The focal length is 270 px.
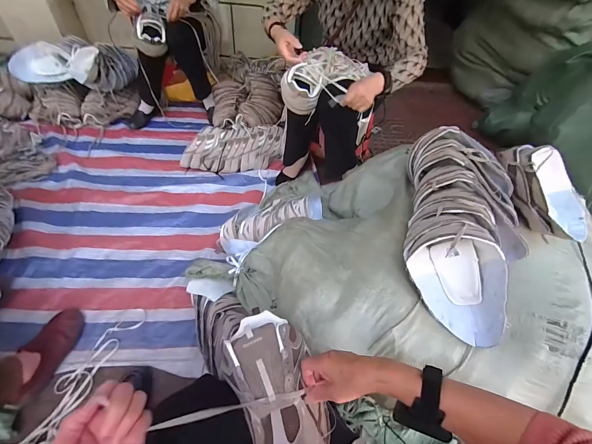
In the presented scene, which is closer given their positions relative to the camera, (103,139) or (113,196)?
(113,196)

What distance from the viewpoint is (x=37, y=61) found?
1213 mm

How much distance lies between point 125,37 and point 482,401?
1988 mm

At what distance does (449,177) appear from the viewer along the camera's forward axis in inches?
23.63

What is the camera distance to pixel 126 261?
0.99m

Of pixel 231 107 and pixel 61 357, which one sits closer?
pixel 61 357

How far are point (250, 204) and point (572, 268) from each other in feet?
3.18

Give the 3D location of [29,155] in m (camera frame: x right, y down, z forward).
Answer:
(-1.173, -0.293, 1.188)

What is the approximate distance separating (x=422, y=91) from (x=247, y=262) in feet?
6.16

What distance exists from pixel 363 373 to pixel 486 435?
0.14 metres

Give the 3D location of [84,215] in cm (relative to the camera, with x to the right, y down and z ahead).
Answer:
(-83.5, -2.5, 106.6)

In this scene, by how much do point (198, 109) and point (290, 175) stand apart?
2.699 feet

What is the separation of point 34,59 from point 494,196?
184.3 centimetres

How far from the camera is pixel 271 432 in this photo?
0.38m

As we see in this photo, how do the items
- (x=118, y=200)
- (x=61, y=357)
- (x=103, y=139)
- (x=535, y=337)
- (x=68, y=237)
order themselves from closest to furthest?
(x=535, y=337) → (x=61, y=357) → (x=68, y=237) → (x=118, y=200) → (x=103, y=139)

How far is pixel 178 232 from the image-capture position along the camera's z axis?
1.07 meters

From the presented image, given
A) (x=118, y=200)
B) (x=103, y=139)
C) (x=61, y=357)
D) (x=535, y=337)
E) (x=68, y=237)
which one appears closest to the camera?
(x=535, y=337)

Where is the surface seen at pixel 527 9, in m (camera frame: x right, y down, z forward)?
(1.150, -1.054, 1.340)

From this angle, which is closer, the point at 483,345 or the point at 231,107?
the point at 483,345

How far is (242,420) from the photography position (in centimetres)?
41.0

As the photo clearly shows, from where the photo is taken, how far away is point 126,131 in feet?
4.57

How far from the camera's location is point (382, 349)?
1.836 feet

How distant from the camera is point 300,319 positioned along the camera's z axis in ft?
1.89
